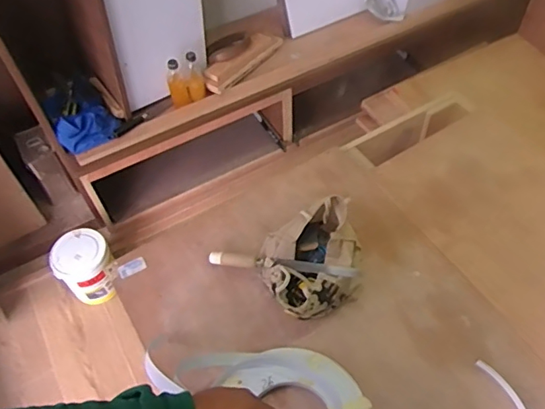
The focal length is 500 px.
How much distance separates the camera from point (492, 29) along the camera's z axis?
2.00 metres

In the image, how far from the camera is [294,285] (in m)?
0.92

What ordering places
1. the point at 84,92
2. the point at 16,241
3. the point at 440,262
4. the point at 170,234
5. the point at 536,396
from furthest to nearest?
the point at 16,241, the point at 84,92, the point at 170,234, the point at 440,262, the point at 536,396

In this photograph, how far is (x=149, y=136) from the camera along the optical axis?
1.55 meters

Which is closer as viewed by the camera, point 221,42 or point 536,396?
point 536,396

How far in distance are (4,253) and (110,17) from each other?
2.937 ft

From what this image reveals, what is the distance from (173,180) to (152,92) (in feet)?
1.16

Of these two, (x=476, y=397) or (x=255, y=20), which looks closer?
(x=476, y=397)

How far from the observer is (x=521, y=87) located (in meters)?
1.70

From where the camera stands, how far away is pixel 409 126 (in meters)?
1.26

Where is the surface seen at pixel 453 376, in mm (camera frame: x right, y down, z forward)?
(316, 300, 863)

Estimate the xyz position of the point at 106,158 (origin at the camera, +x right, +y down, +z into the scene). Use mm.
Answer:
(-505, -139, 1514)

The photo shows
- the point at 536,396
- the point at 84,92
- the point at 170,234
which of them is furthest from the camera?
the point at 84,92

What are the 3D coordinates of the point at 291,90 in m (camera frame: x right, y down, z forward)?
(0.065, -0.385, 1.672)

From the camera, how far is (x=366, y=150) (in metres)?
1.26

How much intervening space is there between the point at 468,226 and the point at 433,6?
107.9cm

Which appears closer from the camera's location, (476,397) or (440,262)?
(476,397)

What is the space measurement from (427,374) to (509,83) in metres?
1.23

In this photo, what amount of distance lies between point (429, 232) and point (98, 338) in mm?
1086

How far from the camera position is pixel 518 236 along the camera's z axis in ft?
3.40

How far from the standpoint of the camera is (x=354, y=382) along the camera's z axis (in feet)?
2.80

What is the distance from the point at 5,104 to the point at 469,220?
1.30m

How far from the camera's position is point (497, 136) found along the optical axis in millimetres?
1190
